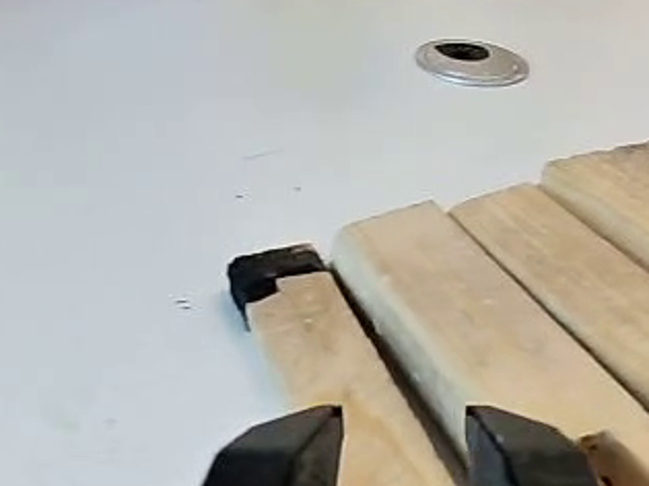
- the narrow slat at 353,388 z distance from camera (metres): 0.145
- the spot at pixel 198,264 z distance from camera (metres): 0.199
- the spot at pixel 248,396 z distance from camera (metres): 0.154
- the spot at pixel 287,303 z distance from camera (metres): 0.172
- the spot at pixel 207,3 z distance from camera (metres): 0.414
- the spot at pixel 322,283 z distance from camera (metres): 0.178
